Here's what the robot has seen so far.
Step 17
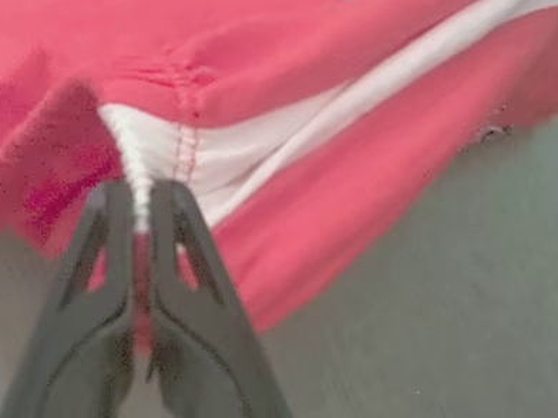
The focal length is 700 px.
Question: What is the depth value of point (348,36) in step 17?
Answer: 6.4 in

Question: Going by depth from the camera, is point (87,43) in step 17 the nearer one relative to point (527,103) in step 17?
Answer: yes

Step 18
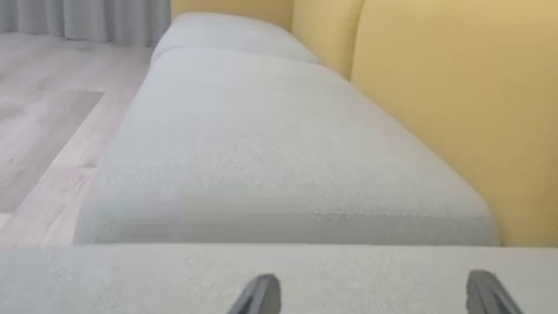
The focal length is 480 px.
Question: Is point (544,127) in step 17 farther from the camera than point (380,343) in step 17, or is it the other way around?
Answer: point (544,127) in step 17

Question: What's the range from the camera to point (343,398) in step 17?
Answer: 9.9 in

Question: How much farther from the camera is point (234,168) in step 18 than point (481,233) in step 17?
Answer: 12.4 in

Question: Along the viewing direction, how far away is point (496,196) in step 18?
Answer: 28.0 in

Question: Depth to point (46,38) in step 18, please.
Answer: 137.0 in

